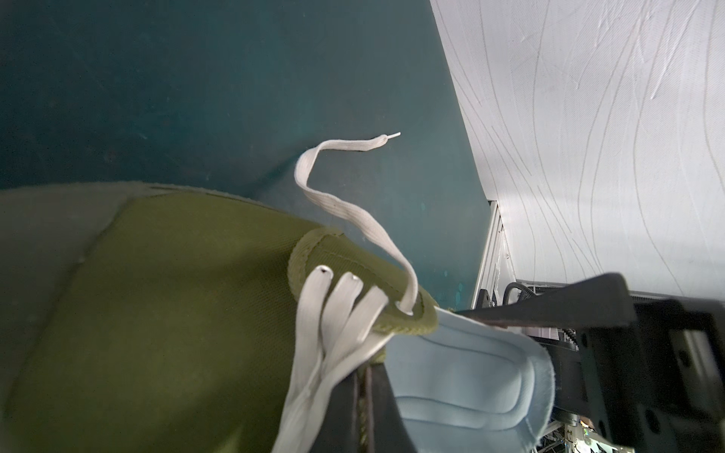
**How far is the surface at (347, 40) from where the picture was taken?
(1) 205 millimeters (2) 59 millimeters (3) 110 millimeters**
(1) 205 millimeters

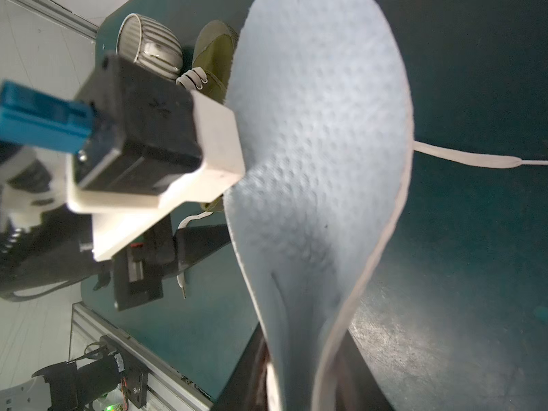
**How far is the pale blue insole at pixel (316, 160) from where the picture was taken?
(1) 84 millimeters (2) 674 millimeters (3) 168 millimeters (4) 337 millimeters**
(1) 84 millimeters

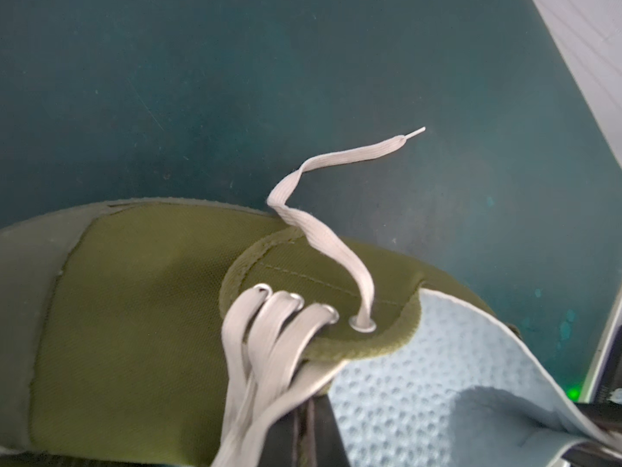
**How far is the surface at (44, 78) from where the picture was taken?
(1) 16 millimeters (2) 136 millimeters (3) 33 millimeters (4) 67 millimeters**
(2) 136 millimeters

